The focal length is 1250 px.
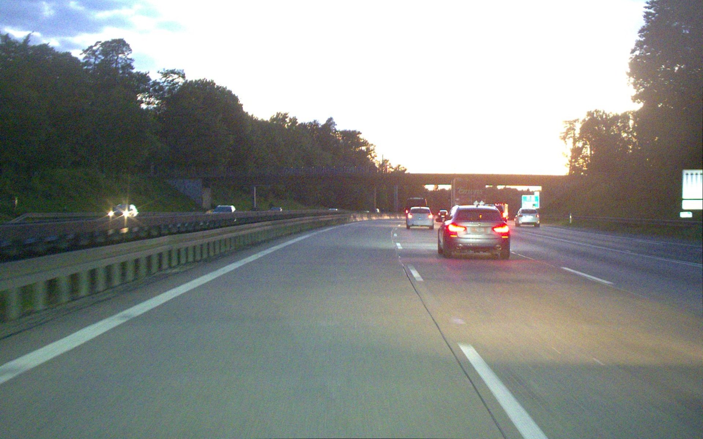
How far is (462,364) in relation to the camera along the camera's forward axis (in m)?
11.5

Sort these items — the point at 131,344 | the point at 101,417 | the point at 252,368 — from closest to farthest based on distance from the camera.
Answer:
the point at 101,417, the point at 252,368, the point at 131,344

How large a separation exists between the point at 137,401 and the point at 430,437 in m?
2.49

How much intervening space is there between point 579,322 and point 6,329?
7041 mm

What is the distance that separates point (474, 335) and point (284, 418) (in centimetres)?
574

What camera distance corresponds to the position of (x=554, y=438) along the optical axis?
26.5ft

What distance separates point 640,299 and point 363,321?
6121 mm

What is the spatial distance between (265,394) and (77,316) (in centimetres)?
670

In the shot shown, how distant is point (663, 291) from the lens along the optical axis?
2181cm

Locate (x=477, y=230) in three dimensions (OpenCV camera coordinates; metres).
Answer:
(3.38, 0.41, 33.04)

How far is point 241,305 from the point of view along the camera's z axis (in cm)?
1789

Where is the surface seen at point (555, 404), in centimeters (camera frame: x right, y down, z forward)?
(155, 141, 941)

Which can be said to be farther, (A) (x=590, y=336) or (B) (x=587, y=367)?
(A) (x=590, y=336)

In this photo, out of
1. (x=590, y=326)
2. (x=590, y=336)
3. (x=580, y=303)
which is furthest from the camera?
(x=580, y=303)

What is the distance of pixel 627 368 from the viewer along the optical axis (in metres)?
11.5

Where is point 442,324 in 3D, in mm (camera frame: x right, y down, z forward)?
(1141, 1331, 15345)

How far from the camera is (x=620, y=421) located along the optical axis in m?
8.65

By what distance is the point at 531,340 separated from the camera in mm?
13825

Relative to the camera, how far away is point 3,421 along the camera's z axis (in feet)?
27.6

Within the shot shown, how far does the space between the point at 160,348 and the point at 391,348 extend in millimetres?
2343

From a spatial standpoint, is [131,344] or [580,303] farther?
[580,303]

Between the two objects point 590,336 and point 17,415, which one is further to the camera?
point 590,336

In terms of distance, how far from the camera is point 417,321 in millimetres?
15695
